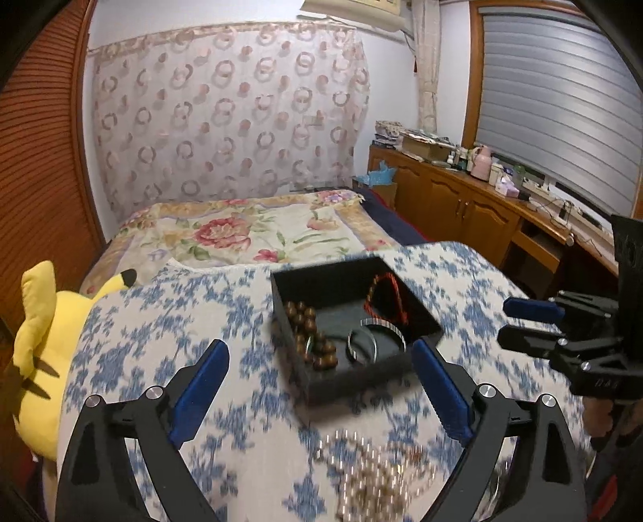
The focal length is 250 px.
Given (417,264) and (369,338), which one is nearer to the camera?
(369,338)

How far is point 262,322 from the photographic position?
26.7 cm

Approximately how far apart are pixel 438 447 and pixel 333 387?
0.11 meters

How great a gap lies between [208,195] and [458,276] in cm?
197.3

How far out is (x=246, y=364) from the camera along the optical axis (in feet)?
0.73

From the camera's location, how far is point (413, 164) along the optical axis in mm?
1642

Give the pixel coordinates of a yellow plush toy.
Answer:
(35,345)

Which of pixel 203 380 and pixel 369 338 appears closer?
pixel 203 380

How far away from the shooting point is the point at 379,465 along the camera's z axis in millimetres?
141

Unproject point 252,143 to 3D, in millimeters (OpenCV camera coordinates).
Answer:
(-542, -1033, 1725)

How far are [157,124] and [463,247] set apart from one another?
6.734 feet

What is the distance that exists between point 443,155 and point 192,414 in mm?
1963

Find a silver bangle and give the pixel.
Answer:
(361, 347)

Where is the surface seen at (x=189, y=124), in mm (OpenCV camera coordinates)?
(-998, -1124, 1425)

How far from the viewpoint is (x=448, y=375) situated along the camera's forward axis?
78 mm

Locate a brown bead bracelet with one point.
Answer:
(309, 333)

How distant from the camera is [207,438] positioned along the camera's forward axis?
0.508 feet

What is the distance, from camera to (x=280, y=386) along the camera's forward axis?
20.6 cm

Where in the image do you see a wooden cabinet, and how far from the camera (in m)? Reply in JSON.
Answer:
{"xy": [462, 200], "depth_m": 1.316}

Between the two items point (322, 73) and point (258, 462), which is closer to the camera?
point (258, 462)

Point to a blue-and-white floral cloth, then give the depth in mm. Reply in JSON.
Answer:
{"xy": [153, 333], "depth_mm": 234}

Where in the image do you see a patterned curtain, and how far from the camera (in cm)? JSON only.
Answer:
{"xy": [225, 108], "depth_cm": 147.0}

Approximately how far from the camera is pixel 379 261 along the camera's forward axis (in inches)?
11.13
